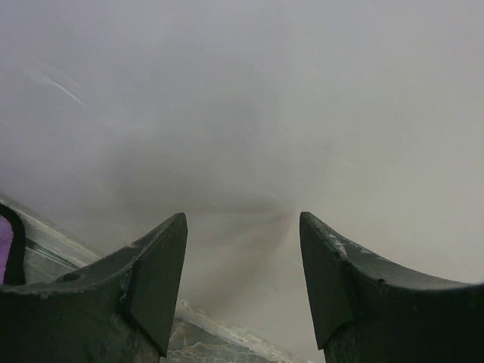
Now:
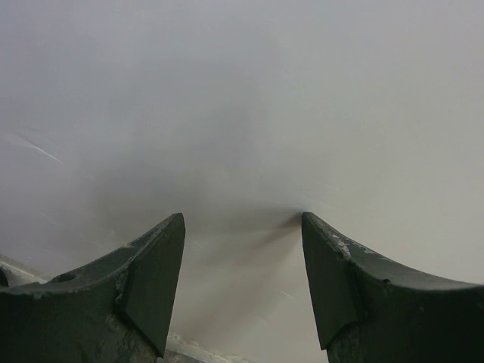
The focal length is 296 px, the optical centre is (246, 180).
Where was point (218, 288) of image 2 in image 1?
[230, 252]
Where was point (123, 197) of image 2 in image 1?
[143, 144]
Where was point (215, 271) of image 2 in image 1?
[229, 232]
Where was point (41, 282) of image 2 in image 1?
[55, 234]
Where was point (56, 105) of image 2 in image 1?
[83, 37]
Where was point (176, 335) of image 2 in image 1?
[183, 301]
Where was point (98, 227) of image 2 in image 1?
[115, 177]
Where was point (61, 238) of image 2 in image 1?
[78, 188]
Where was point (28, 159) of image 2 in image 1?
[51, 97]
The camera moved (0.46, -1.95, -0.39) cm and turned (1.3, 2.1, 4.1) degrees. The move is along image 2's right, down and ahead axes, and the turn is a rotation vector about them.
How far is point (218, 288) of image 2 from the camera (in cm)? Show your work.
In image 1: (230, 252)
Lens distortion: small
With the camera's turn undone = (230, 252) rotated by (-1.3, -2.1, -4.1) degrees = (224, 261)
Parallax in y = 261 - 288 = -27 px
Pixels from centre = 261 - 180 = 81 px
Depth = (focal length * move down - pixels from centre * move ahead) / parallax = (296 * (-1.95) - 81 * (-0.39)) / (-27) = (-577.2 - (-31.59)) / (-27) = -545.61 / (-27) = 20.2 cm
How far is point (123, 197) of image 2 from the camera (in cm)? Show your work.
In image 1: (143, 144)
Lens distortion: small
With the camera's turn undone = (143, 144) rotated by (-1.3, -2.1, -4.1) degrees = (129, 158)
Parallax in y = 158 - 197 = -39 px
Pixels from centre = 158 - 180 = -22 px
Depth = (focal length * move down - pixels from centre * move ahead) / parallax = (296 * (-1.95) - (-22) * (-0.39)) / (-39) = (-577.2 - 8.58) / (-39) = -585.78 / (-39) = 15.0 cm
